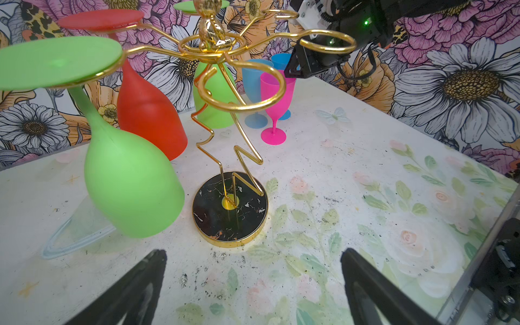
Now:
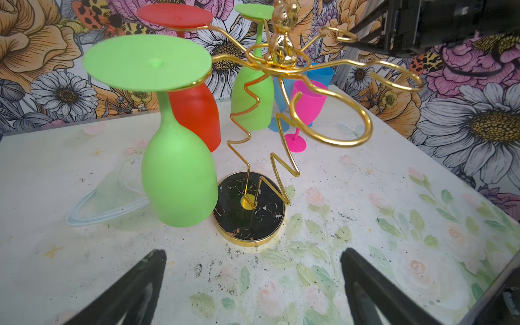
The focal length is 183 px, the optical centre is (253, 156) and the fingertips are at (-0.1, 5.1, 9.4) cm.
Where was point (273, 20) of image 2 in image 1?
[195, 5]
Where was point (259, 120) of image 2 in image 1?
[223, 116]
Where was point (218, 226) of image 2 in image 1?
[200, 232]
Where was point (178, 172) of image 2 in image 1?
[120, 177]
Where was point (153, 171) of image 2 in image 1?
[95, 180]
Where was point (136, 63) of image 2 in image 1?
[39, 66]
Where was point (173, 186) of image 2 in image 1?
[118, 193]
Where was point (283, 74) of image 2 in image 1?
[216, 58]
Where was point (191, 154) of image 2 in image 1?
[133, 156]
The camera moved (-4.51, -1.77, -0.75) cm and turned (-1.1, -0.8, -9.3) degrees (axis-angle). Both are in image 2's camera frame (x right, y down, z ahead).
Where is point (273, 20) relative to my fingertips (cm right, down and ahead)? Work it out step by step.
In image 1: (195, 5)
Lens distortion: small
Corrected for the turn = (195, 5) rotated by (1.1, 0.8, 9.3) degrees = (223, -8)
Disparity in x = 223 - 273 = -50 px
Pixels from centre = 223 - 253 = -30 px
Depth = (focal length · move right - pixels from centre · move ahead) / disparity = (183 · (-4.51) - (-30) · (-0.75)) / (-50) = (-825.33 - 22.5) / (-50) = -847.83 / (-50) = 17.0 cm
Right of the camera ≈ 1.9 cm
Down from the camera ≈ -11.8 cm
From the fingertips = (right, down, depth) - fingertips = (1.9, -11.8, 17.0) - (-0.1, 5.1, 9.4) = (2.0, -16.9, 7.6) cm
Between the fingers? no
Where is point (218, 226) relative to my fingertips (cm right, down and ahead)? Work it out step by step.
In image 1: (200, 232)
Lens distortion: small
Corrected for the turn = (200, 232) rotated by (1.1, 0.8, 9.3) degrees = (192, 218)
Disparity in x = 192 - 218 = -26 px
Pixels from centre = 192 - 253 = -61 px
Depth = (focal length · move right - pixels from centre · move ahead) / disparity = (183 · (-4.51) - (-61) · (-0.75)) / (-26) = (-825.33 - 45.75) / (-26) = -871.08 / (-26) = 33.5 cm
Right of the camera ≈ -6.4 cm
Down from the camera ≈ 12.0 cm
From the fingertips = (right, down, depth) - fingertips = (-6.4, 12.0, 33.5) - (-0.1, 5.1, 9.4) = (-6.3, 6.9, 24.1) cm
Between the fingers? no
